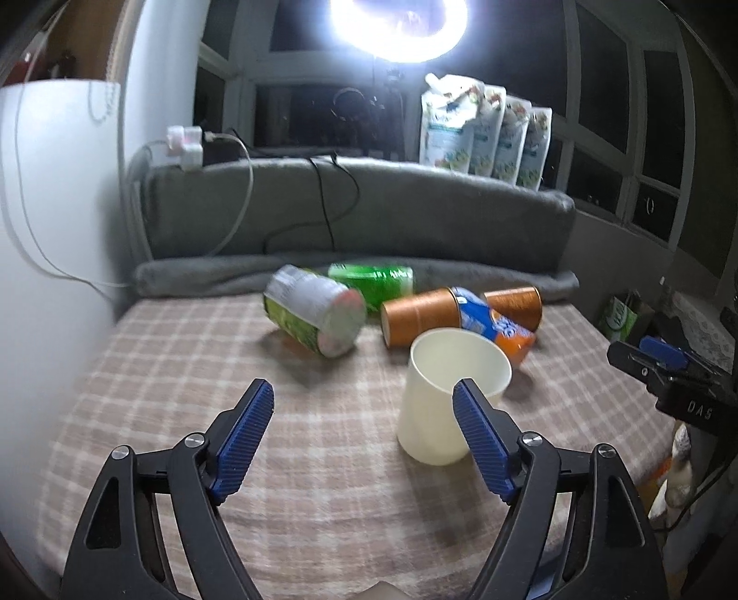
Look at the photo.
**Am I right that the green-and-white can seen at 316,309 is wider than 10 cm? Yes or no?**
no

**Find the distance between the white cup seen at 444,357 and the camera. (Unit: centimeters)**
22.1 cm

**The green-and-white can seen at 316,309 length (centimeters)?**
11.8 cm

